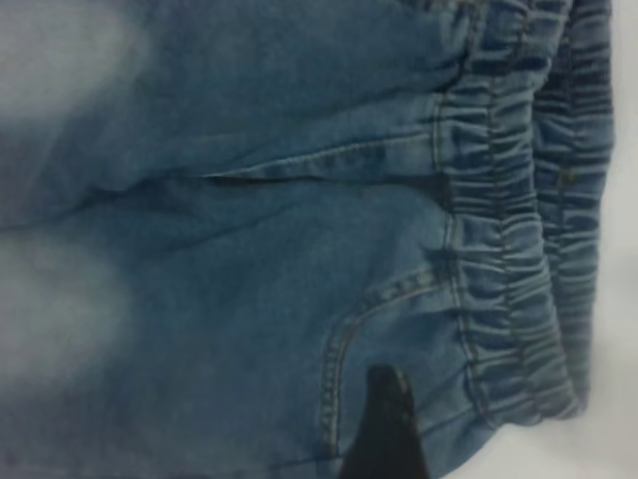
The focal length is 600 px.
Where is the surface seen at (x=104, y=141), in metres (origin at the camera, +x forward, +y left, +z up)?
(0.362, 0.125, 0.062)

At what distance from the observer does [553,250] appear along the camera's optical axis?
11.14 inches

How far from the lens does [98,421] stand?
14.28 inches

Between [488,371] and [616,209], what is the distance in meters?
0.097

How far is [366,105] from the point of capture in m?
0.312

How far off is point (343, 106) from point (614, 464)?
21.2 centimetres

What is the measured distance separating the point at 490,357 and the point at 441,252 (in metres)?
0.053

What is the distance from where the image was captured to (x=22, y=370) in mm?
390

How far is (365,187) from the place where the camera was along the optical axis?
307mm

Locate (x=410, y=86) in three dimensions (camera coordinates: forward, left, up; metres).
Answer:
(0.309, -0.049, 0.081)

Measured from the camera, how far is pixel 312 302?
1.024ft

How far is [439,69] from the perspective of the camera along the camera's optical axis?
0.308 m

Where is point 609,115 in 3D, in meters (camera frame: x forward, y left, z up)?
(0.289, -0.139, 0.061)

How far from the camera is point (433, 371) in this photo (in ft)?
0.954

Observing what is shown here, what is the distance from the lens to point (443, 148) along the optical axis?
0.961ft

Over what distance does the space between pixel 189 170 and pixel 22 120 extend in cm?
14.6

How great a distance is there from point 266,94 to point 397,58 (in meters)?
0.075

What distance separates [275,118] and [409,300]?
4.86 inches
